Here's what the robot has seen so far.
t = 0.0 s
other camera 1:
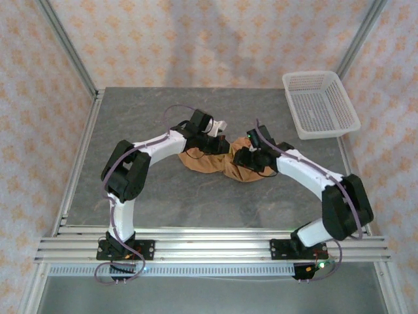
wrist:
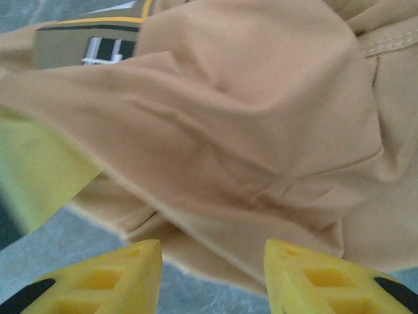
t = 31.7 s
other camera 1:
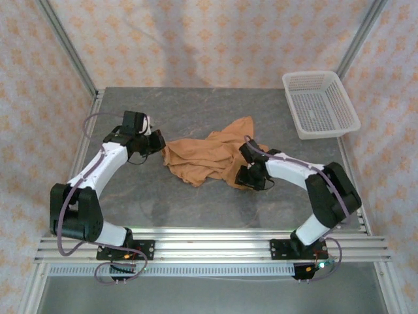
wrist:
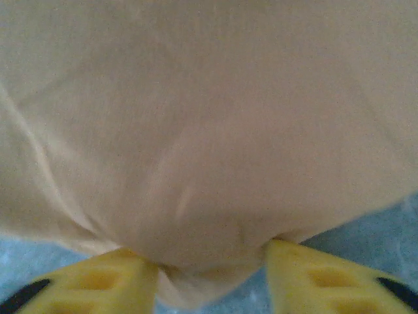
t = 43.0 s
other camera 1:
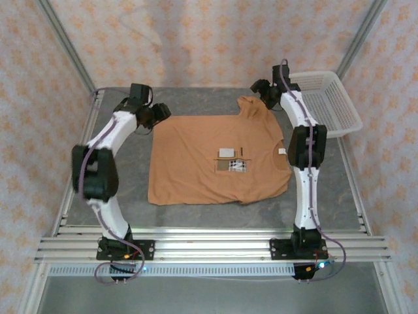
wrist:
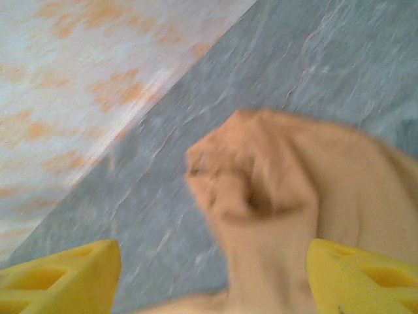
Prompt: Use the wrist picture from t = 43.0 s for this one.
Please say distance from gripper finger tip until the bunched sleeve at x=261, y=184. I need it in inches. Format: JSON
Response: {"value_in": 3.7}

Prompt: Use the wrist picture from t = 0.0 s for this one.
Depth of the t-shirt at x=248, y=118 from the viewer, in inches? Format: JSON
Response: {"value_in": 4.3}

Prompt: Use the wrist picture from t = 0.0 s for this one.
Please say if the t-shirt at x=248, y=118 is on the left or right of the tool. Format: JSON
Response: {"value": "right"}

